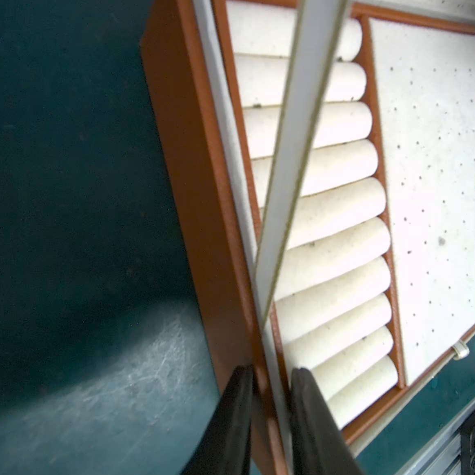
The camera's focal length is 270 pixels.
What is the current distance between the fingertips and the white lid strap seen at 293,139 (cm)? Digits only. 7.7
